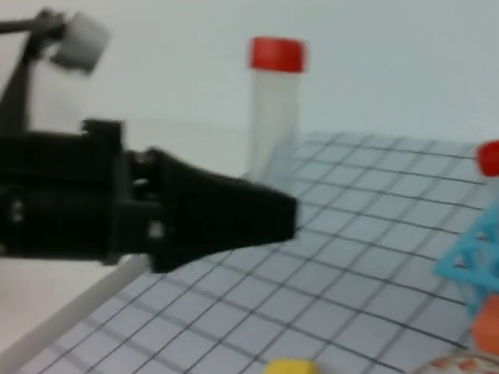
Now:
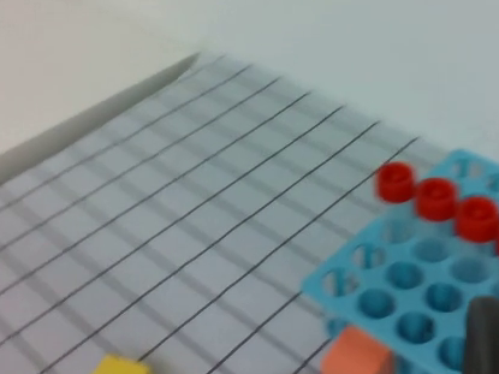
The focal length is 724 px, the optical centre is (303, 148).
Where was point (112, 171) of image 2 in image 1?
hidden
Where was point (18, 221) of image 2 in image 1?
[170, 289]
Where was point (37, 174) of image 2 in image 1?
hidden
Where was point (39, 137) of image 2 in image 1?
hidden
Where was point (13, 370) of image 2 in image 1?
out of view
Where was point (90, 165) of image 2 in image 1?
hidden
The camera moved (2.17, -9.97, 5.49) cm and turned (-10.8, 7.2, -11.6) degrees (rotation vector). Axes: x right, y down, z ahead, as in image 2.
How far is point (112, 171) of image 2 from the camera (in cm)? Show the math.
Match in image 1: hidden, so can't triangulate
Depth by eye ~ 71.2 cm
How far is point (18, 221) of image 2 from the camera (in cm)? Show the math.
Match in image 1: (170, 289)
Lens distortion: small
With the camera's turn undone = (170, 289) rotated by (10.8, -7.2, 11.6) degrees = (64, 115)
Parallax in y = 115 - 221 = -106 px
Pixels from centre = 115 - 148 = -33 px
Depth = (focal length * move down - pixels from centre * move ahead) / parallax = (724 * (-9.97) - (-33) * 5.49) / (-106) = (-7218.28 - (-181.17)) / (-106) = -7037.11 / (-106) = 66.4 cm
